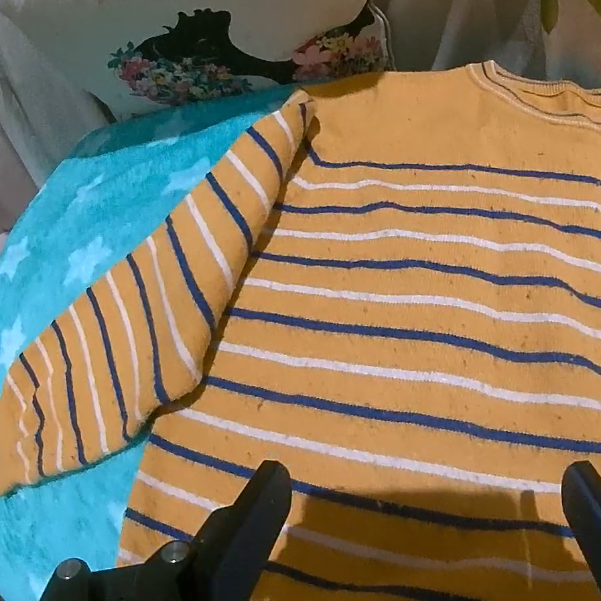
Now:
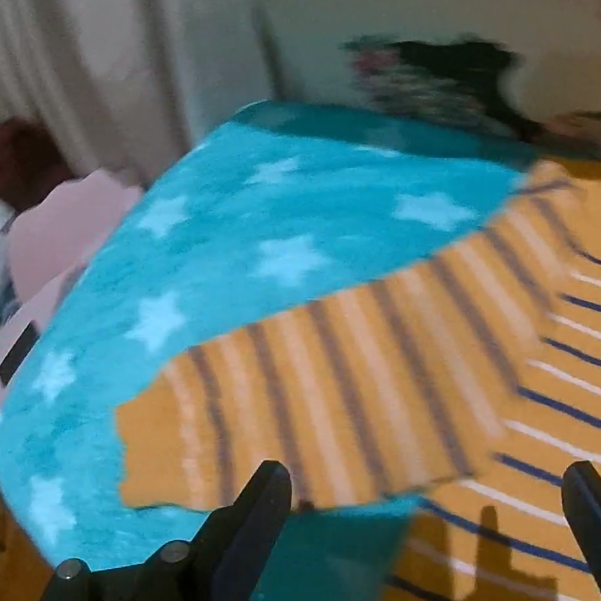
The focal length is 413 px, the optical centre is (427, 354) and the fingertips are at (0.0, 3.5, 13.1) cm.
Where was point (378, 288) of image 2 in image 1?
[131, 260]
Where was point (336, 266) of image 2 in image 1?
[113, 254]
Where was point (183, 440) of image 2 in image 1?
[20, 431]
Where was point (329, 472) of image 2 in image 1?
[99, 428]
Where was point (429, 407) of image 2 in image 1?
[150, 351]
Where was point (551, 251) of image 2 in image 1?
[261, 174]
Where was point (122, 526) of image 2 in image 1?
[1, 517]
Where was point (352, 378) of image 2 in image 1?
[111, 344]
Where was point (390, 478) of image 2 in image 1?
[127, 421]
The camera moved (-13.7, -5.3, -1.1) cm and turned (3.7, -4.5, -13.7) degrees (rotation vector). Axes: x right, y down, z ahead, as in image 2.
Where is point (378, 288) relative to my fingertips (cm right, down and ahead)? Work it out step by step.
In image 1: (131, 260)
Lens distortion: too large to triangulate
Estimated depth ~ 26.0 cm
Right of the camera = (x - centre x) * depth / focal length = (378 - 427) * 26.0 / 413 = -3.1 cm
Down from the camera = (y - centre y) * depth / focal length = (288 - 354) * 26.0 / 413 = -4.2 cm
From the fingertips = (right, down, depth) - fingertips = (-3.1, -4.2, 26.0) - (0.0, 3.5, 13.1) = (-3.1, -7.7, 12.9) cm
If I closed now, would that point be between the fingertips? no
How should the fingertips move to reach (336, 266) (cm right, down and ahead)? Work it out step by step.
In image 1: (113, 254)
Lens distortion: too large to triangulate
Estimated depth ~ 28.6 cm
Right of the camera ~ -6.5 cm
Down from the camera ~ -6.3 cm
From the fingertips = (right, down, depth) - fingertips = (-6.5, -6.3, 28.6) - (0.0, 3.5, 13.1) = (-6.5, -9.8, 15.5) cm
If I closed now, would that point be between the fingertips? no
